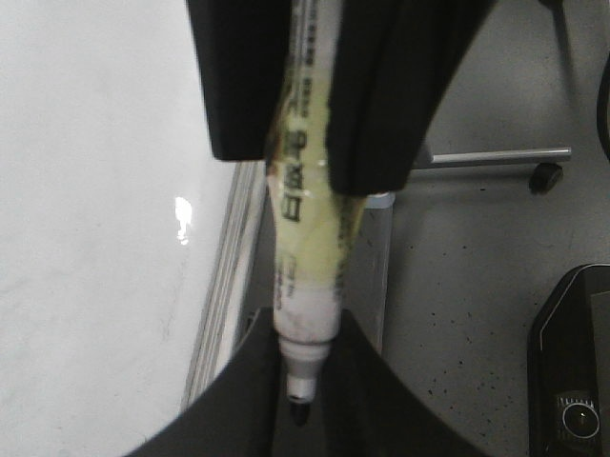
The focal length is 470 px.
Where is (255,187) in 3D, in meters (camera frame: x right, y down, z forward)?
(-0.026, -0.012, 0.246)

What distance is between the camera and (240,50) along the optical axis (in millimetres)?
82

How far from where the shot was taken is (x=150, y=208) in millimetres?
217

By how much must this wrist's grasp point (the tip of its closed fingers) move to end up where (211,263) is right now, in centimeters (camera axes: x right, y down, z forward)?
(-4.4, -0.8, 10.6)

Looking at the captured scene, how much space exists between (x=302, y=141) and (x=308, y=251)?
0.021 meters

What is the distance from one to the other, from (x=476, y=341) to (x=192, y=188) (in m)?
0.805

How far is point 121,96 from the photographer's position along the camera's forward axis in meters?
0.224

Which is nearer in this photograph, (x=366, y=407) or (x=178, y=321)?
(x=366, y=407)

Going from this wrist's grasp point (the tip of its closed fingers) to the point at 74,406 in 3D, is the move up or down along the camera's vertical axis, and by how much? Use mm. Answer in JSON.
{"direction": "down", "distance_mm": 43}

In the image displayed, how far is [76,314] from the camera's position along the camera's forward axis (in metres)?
0.193

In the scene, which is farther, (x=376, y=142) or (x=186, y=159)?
(x=186, y=159)

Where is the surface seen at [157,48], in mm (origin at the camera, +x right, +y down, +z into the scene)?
(-75, -81, 238)

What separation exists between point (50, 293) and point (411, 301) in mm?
830

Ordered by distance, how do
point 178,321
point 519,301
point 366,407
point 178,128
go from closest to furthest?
1. point 366,407
2. point 178,321
3. point 178,128
4. point 519,301

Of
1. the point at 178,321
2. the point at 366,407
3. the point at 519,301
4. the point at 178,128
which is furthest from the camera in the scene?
the point at 519,301

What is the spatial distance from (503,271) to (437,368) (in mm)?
229

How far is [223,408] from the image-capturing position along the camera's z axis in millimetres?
71

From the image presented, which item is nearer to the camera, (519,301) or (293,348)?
(293,348)

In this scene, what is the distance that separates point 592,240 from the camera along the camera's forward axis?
0.912 m

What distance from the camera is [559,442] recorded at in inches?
28.63

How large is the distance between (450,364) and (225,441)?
35.78 inches

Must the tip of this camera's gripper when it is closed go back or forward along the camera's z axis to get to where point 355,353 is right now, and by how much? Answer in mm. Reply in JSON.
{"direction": "back", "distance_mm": 27}

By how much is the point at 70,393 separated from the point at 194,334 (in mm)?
52

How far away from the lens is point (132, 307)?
0.202 meters

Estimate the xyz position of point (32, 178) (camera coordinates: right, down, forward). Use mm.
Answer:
(-114, -13, 199)

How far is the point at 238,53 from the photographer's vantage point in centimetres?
8.2

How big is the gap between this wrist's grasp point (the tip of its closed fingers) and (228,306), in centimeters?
11.0
